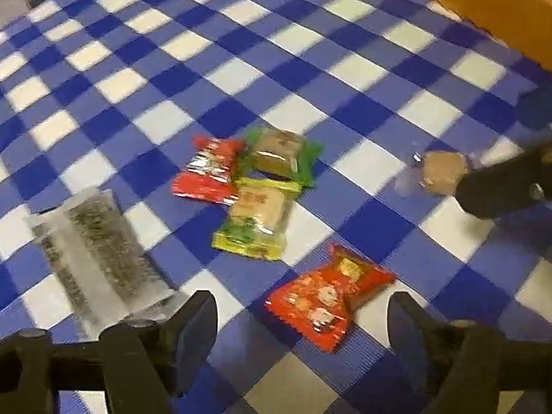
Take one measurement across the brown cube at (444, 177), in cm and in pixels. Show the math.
True size ≈ 2.3 cm
Edge pixels: (444, 150), (444, 196)
Size in the image = 196 - 150 = 46 px
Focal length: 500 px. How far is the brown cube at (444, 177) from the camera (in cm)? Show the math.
Depth = focal length * true size / size in the image = 500 * 2.3 / 46 = 25.0 cm
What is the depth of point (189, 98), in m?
0.297
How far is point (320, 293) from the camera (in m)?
0.194
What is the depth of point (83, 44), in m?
0.348
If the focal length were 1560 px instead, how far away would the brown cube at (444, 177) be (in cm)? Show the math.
Depth = focal length * true size / size in the image = 1560 * 2.3 / 46 = 78.0 cm
